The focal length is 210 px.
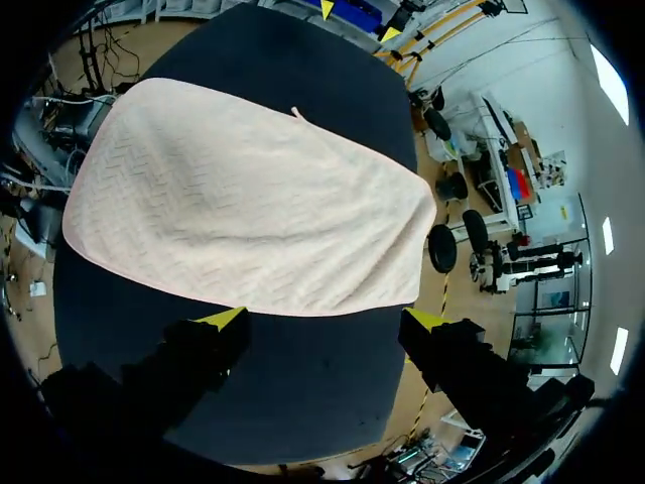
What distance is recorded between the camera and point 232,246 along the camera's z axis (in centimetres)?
26.5

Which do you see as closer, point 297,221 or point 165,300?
point 165,300

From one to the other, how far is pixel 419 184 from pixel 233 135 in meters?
0.419

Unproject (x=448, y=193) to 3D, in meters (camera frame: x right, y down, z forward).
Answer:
(1.095, -0.425, 1.662)

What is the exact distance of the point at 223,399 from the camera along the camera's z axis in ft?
0.719

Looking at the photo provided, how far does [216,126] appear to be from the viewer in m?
0.275

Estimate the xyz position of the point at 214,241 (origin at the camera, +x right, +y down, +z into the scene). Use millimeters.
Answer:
(-150, 2, 254)

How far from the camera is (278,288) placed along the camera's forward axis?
287 mm

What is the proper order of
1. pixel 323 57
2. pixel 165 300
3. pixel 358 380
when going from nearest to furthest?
pixel 165 300 < pixel 358 380 < pixel 323 57

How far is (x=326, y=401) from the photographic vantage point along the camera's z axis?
29.1 centimetres

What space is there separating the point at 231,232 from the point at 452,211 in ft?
6.750

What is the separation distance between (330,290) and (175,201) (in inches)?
10.39

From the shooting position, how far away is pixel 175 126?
0.240m

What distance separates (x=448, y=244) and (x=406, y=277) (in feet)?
3.143

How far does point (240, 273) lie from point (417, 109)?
92.57 inches

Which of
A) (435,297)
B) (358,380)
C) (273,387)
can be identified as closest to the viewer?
(273,387)

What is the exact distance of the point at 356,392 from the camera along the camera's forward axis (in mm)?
320

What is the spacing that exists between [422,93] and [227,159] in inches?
97.61

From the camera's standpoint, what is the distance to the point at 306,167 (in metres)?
0.340

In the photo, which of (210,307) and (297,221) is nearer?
(210,307)

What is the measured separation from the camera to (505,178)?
1170 mm

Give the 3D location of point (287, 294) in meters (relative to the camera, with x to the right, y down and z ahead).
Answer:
(-0.057, 0.078, 0.292)

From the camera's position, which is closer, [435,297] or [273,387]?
[273,387]
